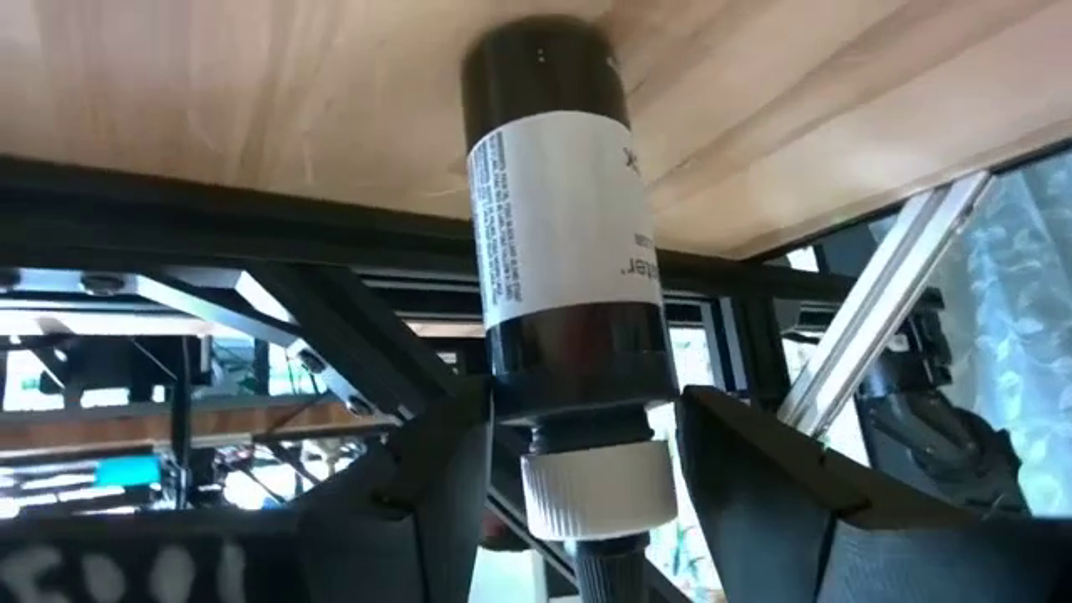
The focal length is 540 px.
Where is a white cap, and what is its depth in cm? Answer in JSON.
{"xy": [597, 488], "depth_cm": 9.0}
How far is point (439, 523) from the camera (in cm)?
6.6
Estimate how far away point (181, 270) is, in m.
0.128
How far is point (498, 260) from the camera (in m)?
0.100
